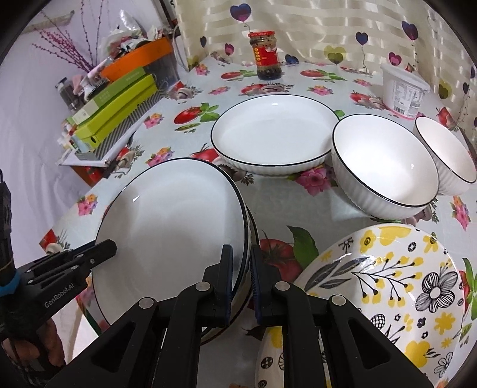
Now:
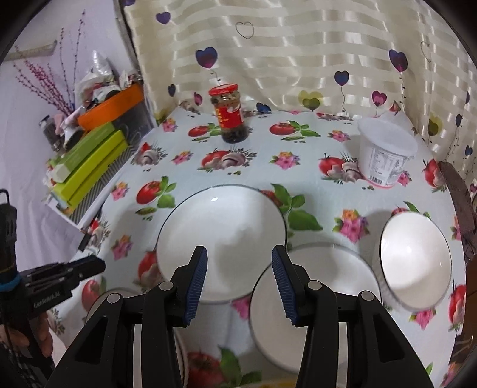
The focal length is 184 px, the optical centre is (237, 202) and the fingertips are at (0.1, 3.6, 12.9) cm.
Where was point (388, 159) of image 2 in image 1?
[408, 90]
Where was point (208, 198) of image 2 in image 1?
[263, 103]
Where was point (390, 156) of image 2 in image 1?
[409, 87]
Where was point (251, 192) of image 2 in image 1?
[300, 98]
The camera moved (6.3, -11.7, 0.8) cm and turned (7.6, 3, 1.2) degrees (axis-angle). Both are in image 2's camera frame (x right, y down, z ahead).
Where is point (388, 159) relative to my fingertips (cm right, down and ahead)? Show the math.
Match in image 1: (408, 90)
Lens distortion: too large to triangulate
Depth ≈ 20.2 cm
Right of the camera ≈ 22.8 cm
Down from the camera ≈ -6.6 cm
Offset = (right, down, depth) − fingertips = (22.8, -6.6, 20.2) − (0.1, 3.6, 12.9) = (22.7, -10.2, 7.3) cm
Would the fingertips close on that exact spot? no
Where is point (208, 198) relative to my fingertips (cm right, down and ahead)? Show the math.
Match in image 1: (263, 103)
Lens distortion: too large to triangulate
Depth ≈ 28.1 cm
Right of the camera = (x − centre x) × depth / focal length = (208 − 237) × 28.1 / 184 = -4.4 cm
Down from the camera = (y − centre y) × depth / focal length = (198 − 202) × 28.1 / 184 = -0.6 cm
Offset = (right, down, depth) − fingertips = (-4.4, -0.6, 28.1) − (0.1, 3.6, 12.9) = (-4.5, -4.2, 15.2) cm
Would the fingertips close on that exact spot? no
